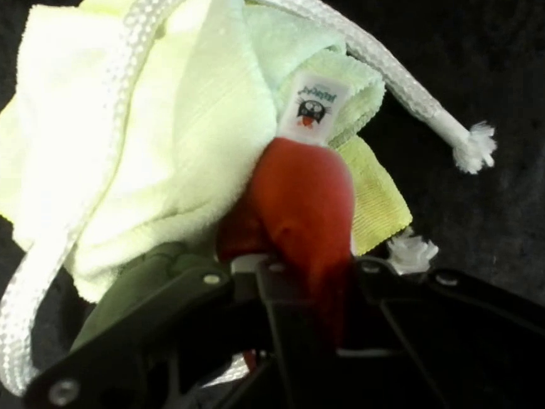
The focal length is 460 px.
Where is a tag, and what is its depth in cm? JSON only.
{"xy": [319, 96], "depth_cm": 16.8}
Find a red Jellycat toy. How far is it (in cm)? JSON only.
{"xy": [288, 219], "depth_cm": 14.2}
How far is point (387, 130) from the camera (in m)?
0.254
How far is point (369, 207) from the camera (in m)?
0.232
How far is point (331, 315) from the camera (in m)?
0.127
